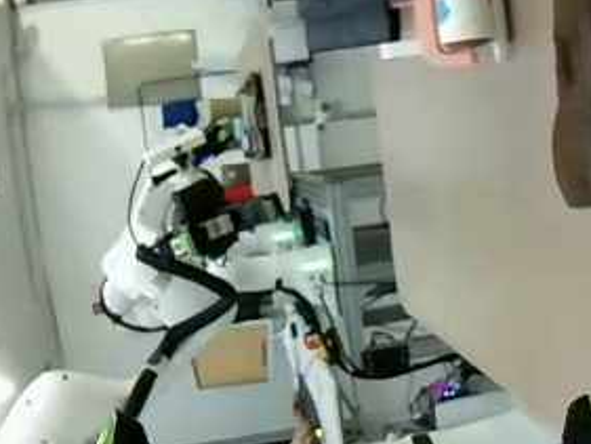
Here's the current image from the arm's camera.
the spot at (x=377, y=344) compared to the spot at (x=253, y=318), nearer ... spot at (x=377, y=344)
the spot at (x=253, y=318) ↔ the spot at (x=377, y=344) distance (metres) ... 0.9
the spot at (x=91, y=339)/the spot at (x=276, y=272) closer to camera ... spot at (x=276, y=272)
camera range to the spot at (x=314, y=430) (metres) ... 2.9
the spot at (x=22, y=154) camera range (metres) ... 5.8
depth at the spot at (x=312, y=194) (metres) ... 2.7
spatial distance the spot at (x=276, y=272) to the spot at (x=312, y=194) (metres) ... 0.4
